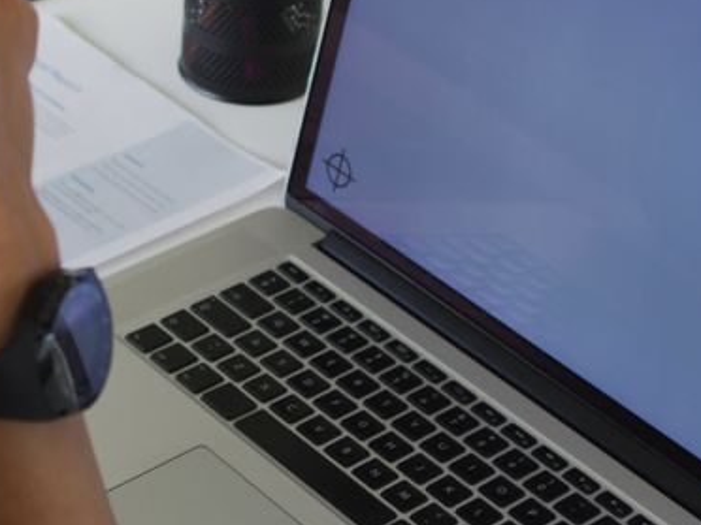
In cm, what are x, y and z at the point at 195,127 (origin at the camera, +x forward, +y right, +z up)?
(122, -10, 9)

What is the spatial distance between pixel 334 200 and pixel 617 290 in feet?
0.64

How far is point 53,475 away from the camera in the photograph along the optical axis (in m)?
0.77

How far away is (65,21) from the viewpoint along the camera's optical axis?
4.30 feet

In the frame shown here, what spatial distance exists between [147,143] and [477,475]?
14.1 inches

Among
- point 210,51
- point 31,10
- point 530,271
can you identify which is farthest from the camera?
point 210,51

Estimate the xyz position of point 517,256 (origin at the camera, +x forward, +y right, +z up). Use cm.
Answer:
(102, 9, 0)

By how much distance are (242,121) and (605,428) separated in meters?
0.36

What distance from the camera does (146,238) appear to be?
112cm

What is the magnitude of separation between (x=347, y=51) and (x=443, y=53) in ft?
0.24

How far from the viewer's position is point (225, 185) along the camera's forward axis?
1171mm

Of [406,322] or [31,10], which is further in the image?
[406,322]

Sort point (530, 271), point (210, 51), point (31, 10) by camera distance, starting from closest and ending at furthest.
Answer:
point (31, 10) < point (530, 271) < point (210, 51)

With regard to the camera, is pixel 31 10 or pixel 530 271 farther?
pixel 530 271

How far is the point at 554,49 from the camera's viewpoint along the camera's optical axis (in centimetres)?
99

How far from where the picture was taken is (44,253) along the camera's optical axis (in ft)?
2.51

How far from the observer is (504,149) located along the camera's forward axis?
3.35ft

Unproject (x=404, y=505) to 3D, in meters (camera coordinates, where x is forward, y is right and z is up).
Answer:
(0.94, 0.03, -0.12)

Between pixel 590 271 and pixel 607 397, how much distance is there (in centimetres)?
7

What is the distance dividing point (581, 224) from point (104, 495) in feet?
1.06

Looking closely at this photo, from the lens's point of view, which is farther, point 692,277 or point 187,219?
point 187,219

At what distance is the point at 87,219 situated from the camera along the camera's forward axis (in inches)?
44.6

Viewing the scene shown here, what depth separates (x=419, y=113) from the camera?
41.6 inches
